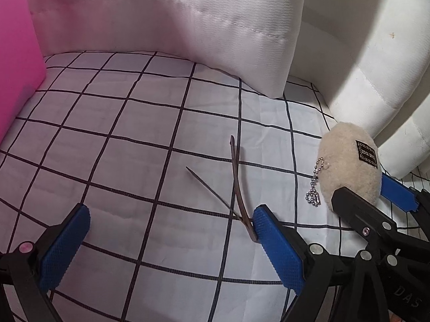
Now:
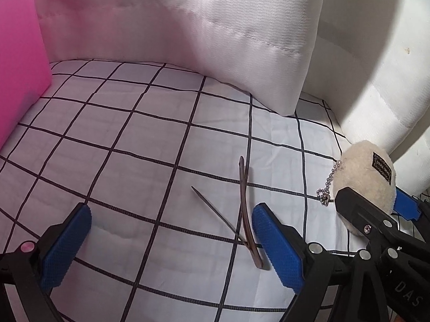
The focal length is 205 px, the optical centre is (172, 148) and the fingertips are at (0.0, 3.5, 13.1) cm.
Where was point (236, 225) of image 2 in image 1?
[230, 201]
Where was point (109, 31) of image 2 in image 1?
[100, 23]
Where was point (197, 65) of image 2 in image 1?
[187, 52]
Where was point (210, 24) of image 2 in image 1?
[198, 13]
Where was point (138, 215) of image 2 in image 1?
[138, 195]
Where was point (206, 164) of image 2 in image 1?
[199, 145]
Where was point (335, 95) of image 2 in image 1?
[322, 78]
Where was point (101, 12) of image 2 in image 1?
[91, 6]
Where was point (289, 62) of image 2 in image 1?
[275, 48]
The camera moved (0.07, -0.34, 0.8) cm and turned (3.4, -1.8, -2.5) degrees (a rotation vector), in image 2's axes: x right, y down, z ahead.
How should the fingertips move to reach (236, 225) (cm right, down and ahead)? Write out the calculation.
Match in image 1: (230, 201)
Lens distortion: too large to triangulate
Depth ≈ 11.0 cm
Right of the camera ≈ 3.8 cm
Down from the camera ≈ 4.5 cm
Offset = (right, down, depth) - fingertips = (3.8, 4.5, 11.0) - (0.0, 3.5, 13.1) = (3.8, 1.0, -2.1) cm
Would the fingertips close on that exact spot? maybe
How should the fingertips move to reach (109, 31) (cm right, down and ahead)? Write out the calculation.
Match in image 1: (100, 23)
Lens distortion: too large to triangulate
Depth ≈ 19.1 cm
Right of the camera ≈ -7.0 cm
Down from the camera ≈ -12.9 cm
Offset = (right, down, depth) - fingertips = (-7.0, -12.9, 19.1) - (0.0, 3.5, 13.1) = (-7.0, -16.4, 6.0) cm
Would the fingertips close on that exact spot? no
